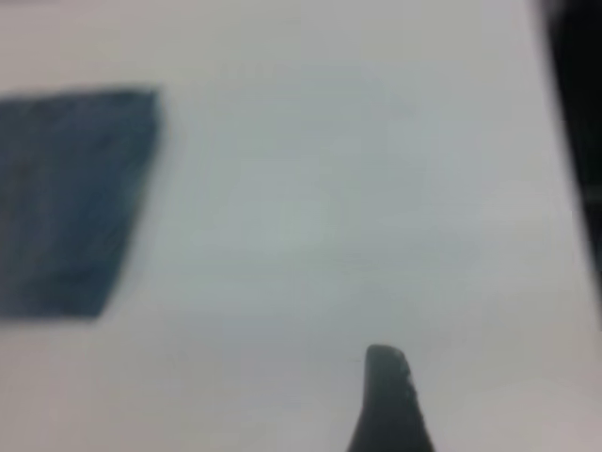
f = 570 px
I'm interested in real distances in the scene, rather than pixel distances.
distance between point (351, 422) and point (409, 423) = 24.3 cm.
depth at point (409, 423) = 9.3 cm.
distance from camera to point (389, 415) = 9.5 cm.
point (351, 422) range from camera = 32.4 cm.
